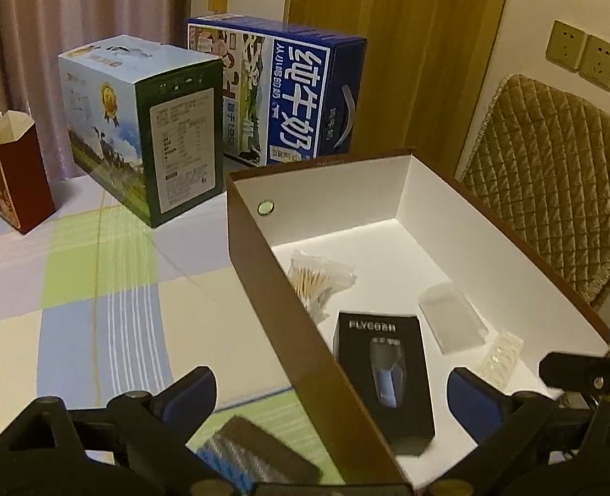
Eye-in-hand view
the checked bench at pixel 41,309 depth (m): 0.395
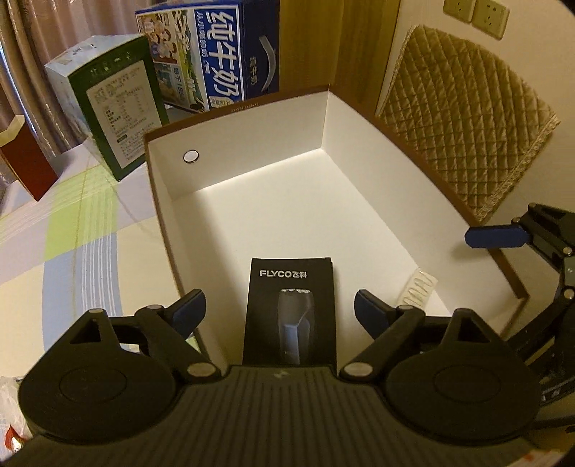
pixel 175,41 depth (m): 0.343
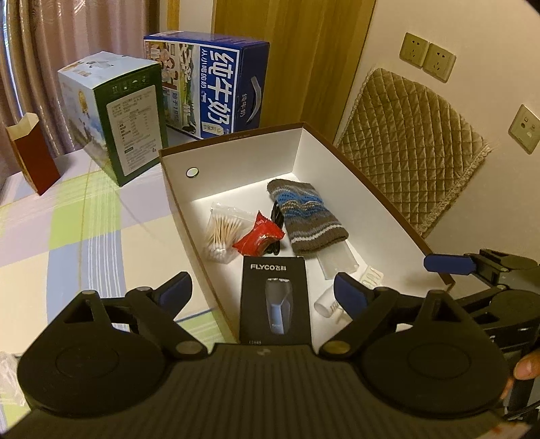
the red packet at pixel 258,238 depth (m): 0.328
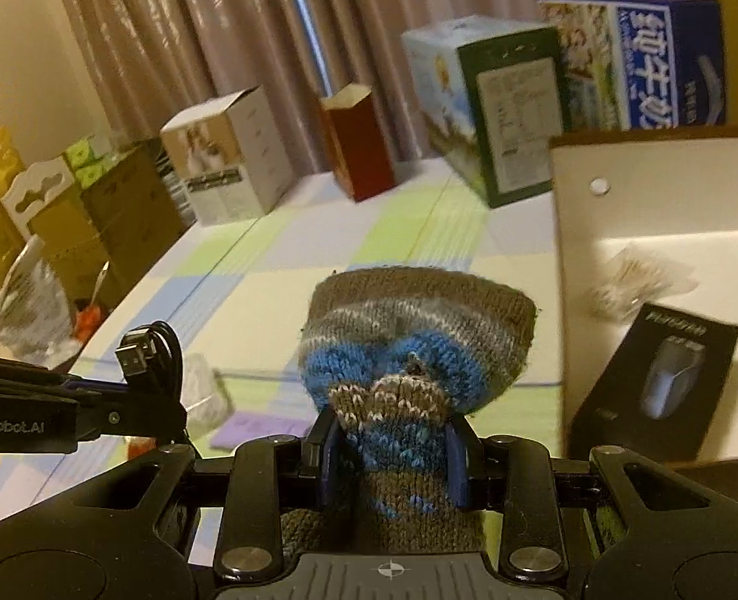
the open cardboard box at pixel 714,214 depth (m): 0.393
